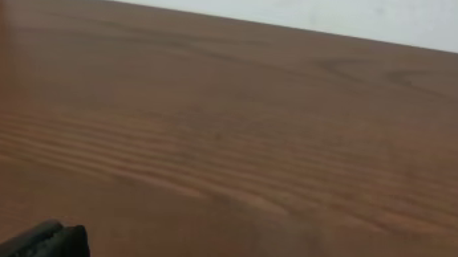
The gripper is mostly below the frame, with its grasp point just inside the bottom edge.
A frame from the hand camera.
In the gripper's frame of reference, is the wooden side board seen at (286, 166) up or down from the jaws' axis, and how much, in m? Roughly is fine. Move the gripper 0.14 metres down.
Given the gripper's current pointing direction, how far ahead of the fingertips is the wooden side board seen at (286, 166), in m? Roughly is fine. Still 0.23 metres.
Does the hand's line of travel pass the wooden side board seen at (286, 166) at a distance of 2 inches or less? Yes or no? No
